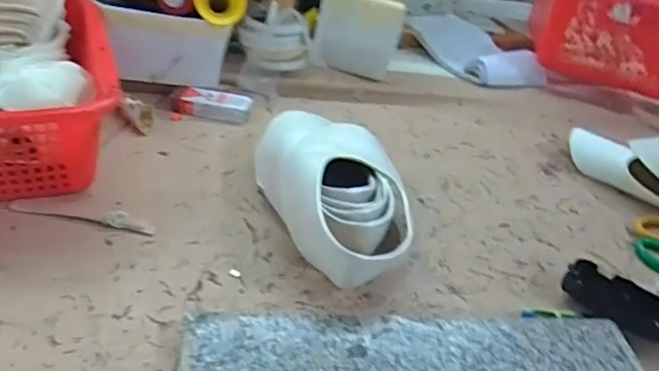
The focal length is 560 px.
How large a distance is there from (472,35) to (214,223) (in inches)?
24.29

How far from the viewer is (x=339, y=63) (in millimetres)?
849

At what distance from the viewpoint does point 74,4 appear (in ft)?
2.259

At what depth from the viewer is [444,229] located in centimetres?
63.5

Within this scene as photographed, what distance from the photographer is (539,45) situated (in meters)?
0.935

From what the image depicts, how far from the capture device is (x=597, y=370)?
47.5cm

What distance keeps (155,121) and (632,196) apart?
61.1 centimetres

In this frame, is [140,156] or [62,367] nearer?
[62,367]

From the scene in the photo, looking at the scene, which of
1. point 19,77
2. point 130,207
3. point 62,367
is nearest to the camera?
point 62,367

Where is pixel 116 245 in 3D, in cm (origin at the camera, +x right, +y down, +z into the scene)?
(-20.9, 5.9, 54.5)

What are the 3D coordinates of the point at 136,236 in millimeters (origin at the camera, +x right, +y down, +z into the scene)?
(-194, 52, 558)

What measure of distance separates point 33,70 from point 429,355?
0.457 meters

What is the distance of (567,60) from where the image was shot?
2.933ft

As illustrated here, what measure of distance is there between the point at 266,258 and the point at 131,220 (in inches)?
5.63

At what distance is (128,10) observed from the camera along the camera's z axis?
0.712 metres

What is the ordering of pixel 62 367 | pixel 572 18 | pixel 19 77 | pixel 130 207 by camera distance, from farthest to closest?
1. pixel 572 18
2. pixel 130 207
3. pixel 19 77
4. pixel 62 367

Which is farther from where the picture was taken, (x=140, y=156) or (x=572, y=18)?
(x=572, y=18)

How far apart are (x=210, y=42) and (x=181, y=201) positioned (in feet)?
0.835

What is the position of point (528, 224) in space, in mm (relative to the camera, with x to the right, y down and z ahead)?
(234, 47, 665)

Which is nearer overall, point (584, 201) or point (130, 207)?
point (130, 207)

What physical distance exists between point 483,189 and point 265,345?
0.379 metres

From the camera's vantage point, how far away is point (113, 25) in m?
0.716

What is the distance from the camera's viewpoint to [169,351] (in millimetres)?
449
